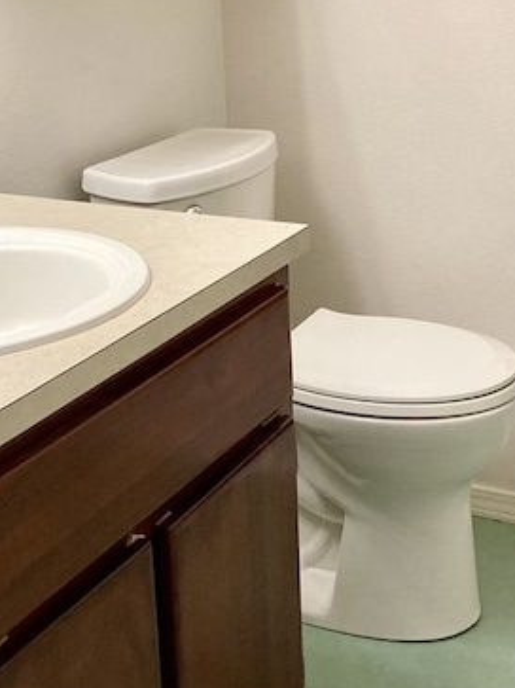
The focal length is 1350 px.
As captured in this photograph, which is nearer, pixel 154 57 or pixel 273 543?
pixel 273 543

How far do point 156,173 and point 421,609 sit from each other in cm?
85

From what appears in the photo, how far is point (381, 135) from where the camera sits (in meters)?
2.59

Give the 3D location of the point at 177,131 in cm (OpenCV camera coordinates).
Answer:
(-15, -41, 255)

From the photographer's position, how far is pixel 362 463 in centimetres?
219

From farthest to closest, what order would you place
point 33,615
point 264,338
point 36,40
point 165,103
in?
point 165,103
point 36,40
point 264,338
point 33,615

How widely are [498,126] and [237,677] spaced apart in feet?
3.95

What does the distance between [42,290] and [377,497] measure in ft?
2.62

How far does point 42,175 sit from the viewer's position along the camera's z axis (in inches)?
86.3

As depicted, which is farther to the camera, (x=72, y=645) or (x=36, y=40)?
(x=36, y=40)

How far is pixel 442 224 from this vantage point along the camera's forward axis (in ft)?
8.49

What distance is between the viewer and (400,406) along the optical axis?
6.86ft

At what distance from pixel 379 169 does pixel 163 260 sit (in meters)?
1.09

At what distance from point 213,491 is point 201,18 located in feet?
4.25

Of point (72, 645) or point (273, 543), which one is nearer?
point (72, 645)

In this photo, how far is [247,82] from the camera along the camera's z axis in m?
2.69

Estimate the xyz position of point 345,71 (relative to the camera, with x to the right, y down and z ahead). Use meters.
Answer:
(0.17, -0.53, 2.57)

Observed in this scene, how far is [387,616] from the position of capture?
91.4 inches

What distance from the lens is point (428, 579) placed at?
90.2 inches

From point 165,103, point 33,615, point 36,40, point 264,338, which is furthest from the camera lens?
point 165,103

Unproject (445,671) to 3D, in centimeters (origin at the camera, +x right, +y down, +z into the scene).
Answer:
(30, 53, 225)

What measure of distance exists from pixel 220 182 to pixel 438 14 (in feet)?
1.88

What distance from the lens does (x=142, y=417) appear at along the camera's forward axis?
143cm
